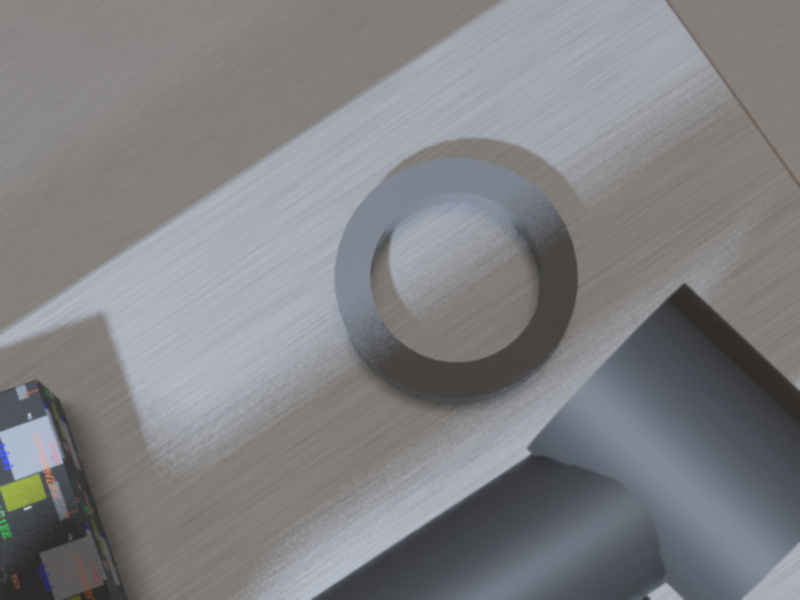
Of the pair the spot at pixel [477, 367] and the spot at pixel [795, 507], the one farther out is the spot at pixel [477, 367].
Measured from the camera, the spot at pixel [444, 183] is 1139 millimetres away.
The actual distance between the spot at pixel [346, 247] and the spot at pixel [662, 84] is close to 166 millimetres.
The spot at pixel [662, 84] has a depth from the camera of 1170 millimetres.
The distance between the lens and the spot at pixel [558, 333] is 1128 millimetres.
The z-distance from the camera to the spot at pixel [346, 247] is 1134 millimetres.
In this image, the depth of the spot at pixel [202, 559] is roughly 1137 millimetres.
